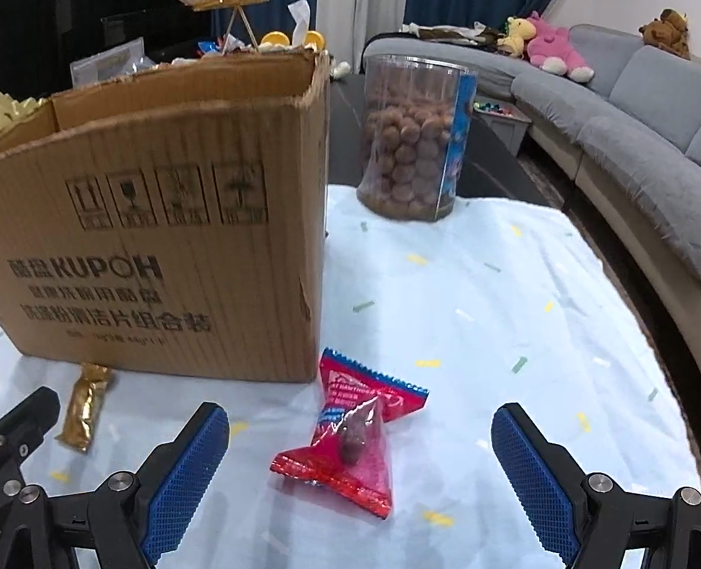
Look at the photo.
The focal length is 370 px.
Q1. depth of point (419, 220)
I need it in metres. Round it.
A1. Roughly 0.33 metres from the viewpoint.

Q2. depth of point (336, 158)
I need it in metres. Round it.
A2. Roughly 0.44 metres from the viewpoint.

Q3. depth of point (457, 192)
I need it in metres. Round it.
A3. Roughly 0.39 metres from the viewpoint.

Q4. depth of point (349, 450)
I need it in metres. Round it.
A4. Roughly 0.15 metres from the viewpoint.

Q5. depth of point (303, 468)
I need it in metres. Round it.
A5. Roughly 0.15 metres from the viewpoint.

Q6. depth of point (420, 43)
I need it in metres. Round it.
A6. Roughly 1.56 metres from the viewpoint.

